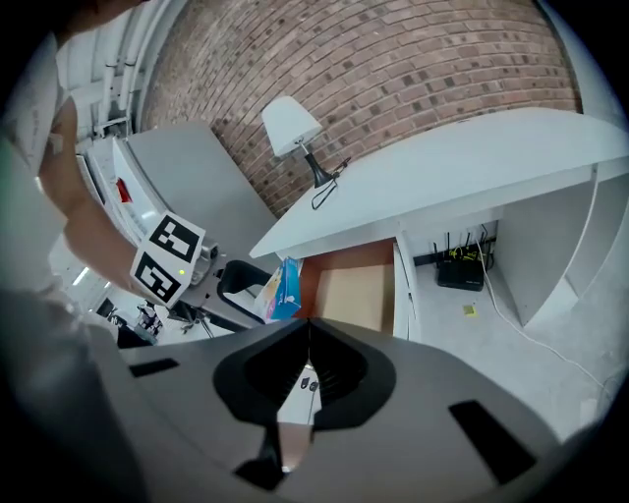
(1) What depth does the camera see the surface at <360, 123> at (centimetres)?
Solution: 54 centimetres.
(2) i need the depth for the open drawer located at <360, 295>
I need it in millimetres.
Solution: 399 millimetres.
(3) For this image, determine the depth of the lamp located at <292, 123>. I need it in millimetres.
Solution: 417 millimetres.
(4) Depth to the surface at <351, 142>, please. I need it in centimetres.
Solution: 61 centimetres.
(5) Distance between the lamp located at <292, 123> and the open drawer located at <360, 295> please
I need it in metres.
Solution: 0.59 metres.
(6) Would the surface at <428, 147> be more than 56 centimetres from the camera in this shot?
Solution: No.
